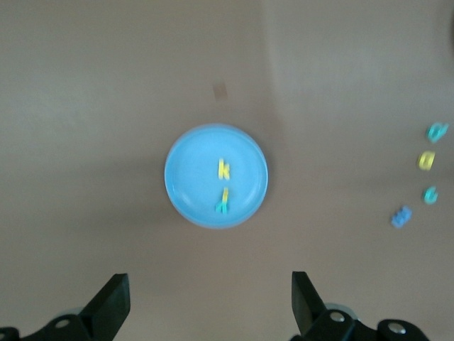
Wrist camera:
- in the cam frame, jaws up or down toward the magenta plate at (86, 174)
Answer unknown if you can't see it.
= unknown
- Determine the displacement, expressed in the gripper frame, that brings the fingertips to the blue plate at (191, 170). (Unit: cm) Number only. Positive means right and down and forward. Answer unknown if you can't see it.
= (-6.4, -3.4, 38.4)
